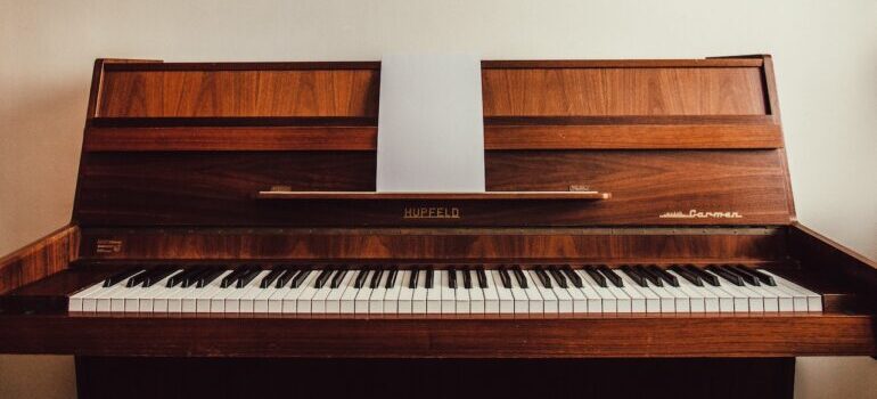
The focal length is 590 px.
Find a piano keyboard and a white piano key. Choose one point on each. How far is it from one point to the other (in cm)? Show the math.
Piano keyboard: pixel (450, 293), depth ≈ 98.7 cm
White piano key: pixel (800, 291), depth ≈ 97.1 cm
Difference across the image ≈ 57.8 cm
Depth difference = 98.7 - 97.1 = 1.6 cm
Straight-line distance = √(difference across the image² + depth difference²) = √(57.8² + 1.6²) = 57.8 cm
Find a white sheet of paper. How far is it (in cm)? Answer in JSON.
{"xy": [431, 124], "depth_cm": 117.9}
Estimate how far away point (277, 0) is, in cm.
155.5
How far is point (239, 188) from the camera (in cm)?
117.9
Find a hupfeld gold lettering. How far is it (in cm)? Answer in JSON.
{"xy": [431, 212], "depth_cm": 116.3}
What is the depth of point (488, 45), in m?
1.552
